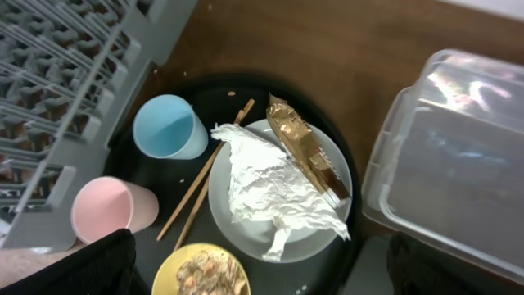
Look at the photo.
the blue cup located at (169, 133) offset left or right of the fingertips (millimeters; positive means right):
-126
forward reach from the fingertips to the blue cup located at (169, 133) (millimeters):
268
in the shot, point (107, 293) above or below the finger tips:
below
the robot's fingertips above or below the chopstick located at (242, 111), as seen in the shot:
below
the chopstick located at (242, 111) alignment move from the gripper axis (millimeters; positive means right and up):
-27, -44
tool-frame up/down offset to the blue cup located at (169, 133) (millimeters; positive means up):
-65
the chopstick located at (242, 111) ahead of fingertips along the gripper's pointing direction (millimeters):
304
